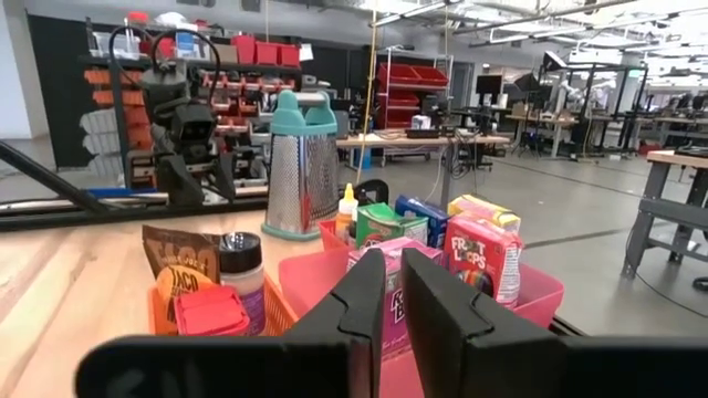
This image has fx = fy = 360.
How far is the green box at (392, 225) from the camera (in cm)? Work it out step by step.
Actual span ~ 8.1 cm
Opposite edges: (356, 225), (426, 225)
Span in pixels = 426 - 356 = 70 px
Distance from the camera = focal length * actual span / span in pixels = 360 * 8.1 / 70 = 41.7 cm
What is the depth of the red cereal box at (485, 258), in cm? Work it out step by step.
Actual span ~ 7.7 cm
Opposite edges: (446, 240), (518, 273)
Span in pixels = sqrt((518 - 446)**2 + (273 - 240)**2) = 79 px
Distance from the camera = focal length * actual span / span in pixels = 360 * 7.7 / 79 = 35.1 cm
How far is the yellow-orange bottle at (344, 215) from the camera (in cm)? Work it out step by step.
Actual span ~ 7.0 cm
Opposite edges: (338, 236), (352, 188)
Span in pixels = sqrt((352 - 338)**2 + (236 - 188)**2) = 50 px
Distance from the camera = focal length * actual span / span in pixels = 360 * 7.0 / 50 = 50.4 cm
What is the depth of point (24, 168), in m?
0.574
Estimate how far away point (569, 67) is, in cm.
552.6
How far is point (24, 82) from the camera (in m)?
3.760
